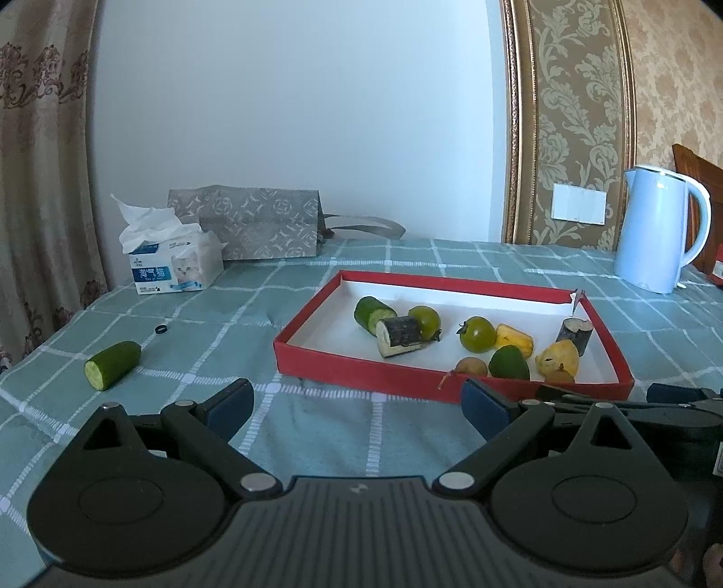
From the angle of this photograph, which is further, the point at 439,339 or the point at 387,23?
the point at 387,23

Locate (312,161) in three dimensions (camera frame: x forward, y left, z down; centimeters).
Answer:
(79.3, 11.7, -35.0)

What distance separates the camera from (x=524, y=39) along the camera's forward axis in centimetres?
54.3

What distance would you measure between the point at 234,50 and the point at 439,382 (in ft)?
3.041

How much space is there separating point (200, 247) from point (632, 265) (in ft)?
2.455

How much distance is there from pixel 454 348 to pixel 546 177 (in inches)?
24.12

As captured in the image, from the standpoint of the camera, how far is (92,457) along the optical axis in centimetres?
5.4

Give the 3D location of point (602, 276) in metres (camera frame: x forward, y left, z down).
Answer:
(0.512, -0.454, -0.047)

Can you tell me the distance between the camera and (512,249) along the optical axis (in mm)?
643

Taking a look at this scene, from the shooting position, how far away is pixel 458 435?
22.4 cm

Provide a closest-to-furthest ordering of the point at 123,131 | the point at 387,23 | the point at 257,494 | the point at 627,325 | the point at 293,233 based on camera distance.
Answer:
the point at 257,494 → the point at 627,325 → the point at 293,233 → the point at 387,23 → the point at 123,131

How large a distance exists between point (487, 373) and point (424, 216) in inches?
25.12

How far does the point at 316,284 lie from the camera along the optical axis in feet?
1.580

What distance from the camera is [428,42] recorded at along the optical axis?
25.41 inches

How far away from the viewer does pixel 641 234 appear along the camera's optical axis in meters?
0.455

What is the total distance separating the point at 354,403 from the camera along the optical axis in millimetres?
261

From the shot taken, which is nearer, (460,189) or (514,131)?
(514,131)

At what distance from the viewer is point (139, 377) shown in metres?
0.278

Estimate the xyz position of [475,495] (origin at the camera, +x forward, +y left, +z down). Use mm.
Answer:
(57, -23, 39)

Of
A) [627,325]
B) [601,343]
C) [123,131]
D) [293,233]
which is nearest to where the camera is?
[601,343]

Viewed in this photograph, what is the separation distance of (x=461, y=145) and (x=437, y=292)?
53.3 cm

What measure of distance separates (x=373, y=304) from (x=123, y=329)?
12.57 inches

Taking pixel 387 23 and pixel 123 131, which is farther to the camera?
pixel 123 131
